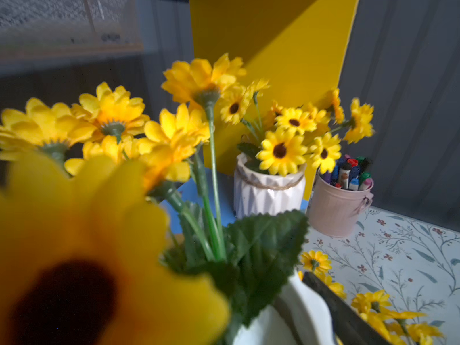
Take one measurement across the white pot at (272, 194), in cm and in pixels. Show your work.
Physical size ≈ 8.4 cm
Edges: (234, 184), (302, 196)
Size in the image = sqrt((302 - 234)^2 + (196 - 184)^2) = 69 px
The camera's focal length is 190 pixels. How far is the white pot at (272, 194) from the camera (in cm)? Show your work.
Depth = focal length * physical size / size in the image = 190 * 8.4 / 69 = 23.1 cm
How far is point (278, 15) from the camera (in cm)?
21.7
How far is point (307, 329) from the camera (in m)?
0.065
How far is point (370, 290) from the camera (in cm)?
32.4
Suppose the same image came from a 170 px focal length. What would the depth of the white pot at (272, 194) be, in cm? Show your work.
Depth = focal length * physical size / size in the image = 170 * 8.4 / 69 = 20.7 cm
